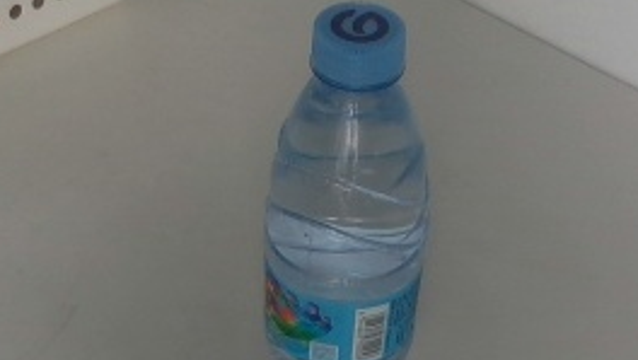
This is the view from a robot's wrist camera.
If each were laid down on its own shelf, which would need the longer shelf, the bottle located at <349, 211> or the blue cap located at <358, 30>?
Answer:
The bottle
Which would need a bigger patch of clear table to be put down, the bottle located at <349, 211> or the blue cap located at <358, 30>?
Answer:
The bottle
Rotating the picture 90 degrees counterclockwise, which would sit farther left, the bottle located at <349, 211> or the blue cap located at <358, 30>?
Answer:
The blue cap
